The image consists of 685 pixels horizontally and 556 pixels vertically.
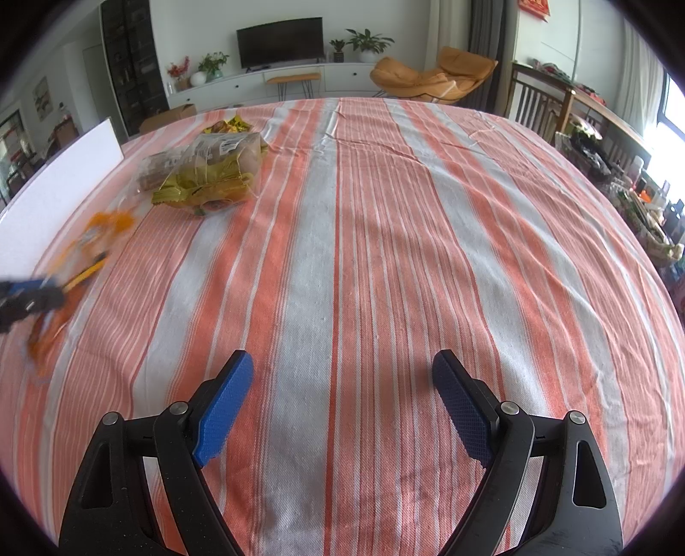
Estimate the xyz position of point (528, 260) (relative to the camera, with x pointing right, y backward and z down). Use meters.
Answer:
(0.138, -0.156, -0.017)

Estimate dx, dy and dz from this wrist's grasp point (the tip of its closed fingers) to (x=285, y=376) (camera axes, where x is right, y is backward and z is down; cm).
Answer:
(-2.6, 1.3, 0.7)

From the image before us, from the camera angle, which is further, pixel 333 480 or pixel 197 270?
pixel 197 270

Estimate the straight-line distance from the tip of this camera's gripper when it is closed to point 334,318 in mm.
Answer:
20

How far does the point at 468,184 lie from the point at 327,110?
0.873 feet

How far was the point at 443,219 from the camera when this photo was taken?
183 mm

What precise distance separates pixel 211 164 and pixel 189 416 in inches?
5.92

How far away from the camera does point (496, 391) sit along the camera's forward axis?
0.10m

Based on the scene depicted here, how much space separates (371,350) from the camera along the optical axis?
4.88 inches

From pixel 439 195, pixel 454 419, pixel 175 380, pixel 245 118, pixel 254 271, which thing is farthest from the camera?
pixel 245 118

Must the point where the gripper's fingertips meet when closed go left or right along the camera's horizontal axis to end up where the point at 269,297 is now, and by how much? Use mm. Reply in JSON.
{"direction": "left", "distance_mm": 39}

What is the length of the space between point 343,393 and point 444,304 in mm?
72

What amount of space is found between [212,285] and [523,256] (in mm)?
214

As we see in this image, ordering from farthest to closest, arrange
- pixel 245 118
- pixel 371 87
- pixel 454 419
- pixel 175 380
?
pixel 371 87, pixel 245 118, pixel 175 380, pixel 454 419

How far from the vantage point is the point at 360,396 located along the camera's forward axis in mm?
111

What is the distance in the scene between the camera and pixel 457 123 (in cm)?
33.6

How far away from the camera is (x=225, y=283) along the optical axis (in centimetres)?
14.9

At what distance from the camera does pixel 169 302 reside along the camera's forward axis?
14.1cm

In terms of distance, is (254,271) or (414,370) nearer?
(414,370)

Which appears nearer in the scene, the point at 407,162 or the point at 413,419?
the point at 413,419

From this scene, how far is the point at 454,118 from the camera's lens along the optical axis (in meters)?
0.36

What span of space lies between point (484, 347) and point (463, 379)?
0.04 meters

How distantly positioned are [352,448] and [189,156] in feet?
0.67

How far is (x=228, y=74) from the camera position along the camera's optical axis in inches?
75.22

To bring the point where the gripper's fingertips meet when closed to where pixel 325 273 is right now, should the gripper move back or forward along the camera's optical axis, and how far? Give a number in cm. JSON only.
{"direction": "forward", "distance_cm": 2.4}

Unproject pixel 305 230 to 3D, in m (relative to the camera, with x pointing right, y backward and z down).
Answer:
(-0.022, -0.176, -0.036)

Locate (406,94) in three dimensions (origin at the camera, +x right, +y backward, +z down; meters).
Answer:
(0.411, -1.268, -1.149)
